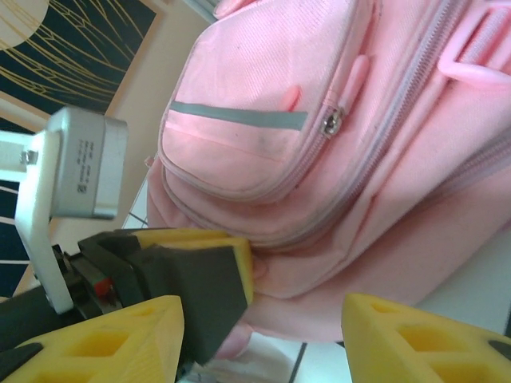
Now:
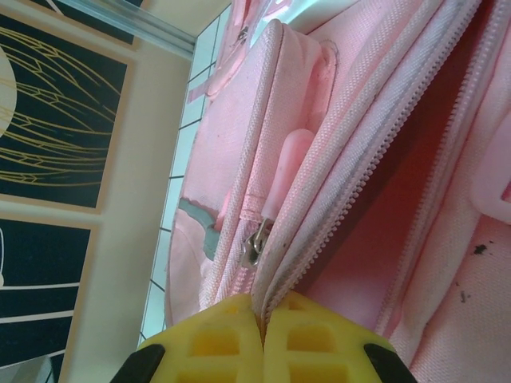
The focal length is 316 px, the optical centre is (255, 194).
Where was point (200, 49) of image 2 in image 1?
hidden
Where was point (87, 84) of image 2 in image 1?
[115, 20]
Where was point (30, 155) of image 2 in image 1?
[45, 68]
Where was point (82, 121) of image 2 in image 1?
[102, 52]
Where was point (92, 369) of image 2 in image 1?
hidden
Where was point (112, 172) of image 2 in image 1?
[117, 107]
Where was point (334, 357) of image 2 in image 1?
on the gripper
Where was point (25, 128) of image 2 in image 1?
[47, 42]
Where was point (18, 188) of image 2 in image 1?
[26, 95]
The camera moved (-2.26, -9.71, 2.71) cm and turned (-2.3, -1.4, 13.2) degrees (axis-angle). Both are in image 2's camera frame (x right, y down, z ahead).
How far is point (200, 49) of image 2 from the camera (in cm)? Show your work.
Match in image 1: hidden, so can't triangulate
Depth by eye ≈ 61.5 cm
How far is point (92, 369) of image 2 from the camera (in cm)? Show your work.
Match in image 1: hidden, so can't triangulate
Depth by eye ≈ 61.8 cm
